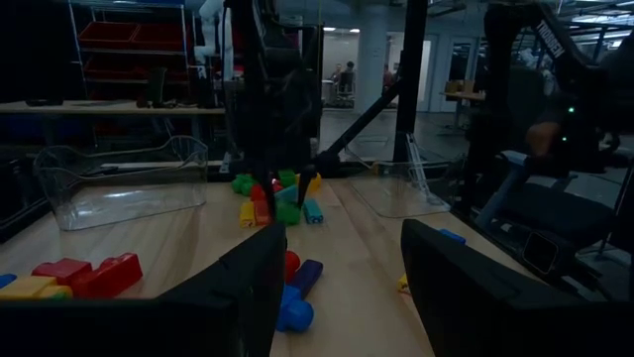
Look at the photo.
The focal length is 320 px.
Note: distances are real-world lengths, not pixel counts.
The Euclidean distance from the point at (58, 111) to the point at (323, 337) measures 3.1 m.
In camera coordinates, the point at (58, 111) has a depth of 2.5 m.
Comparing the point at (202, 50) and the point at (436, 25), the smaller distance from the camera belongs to the point at (202, 50).
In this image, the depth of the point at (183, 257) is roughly 0.4 m.
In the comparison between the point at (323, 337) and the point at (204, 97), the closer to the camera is the point at (323, 337).
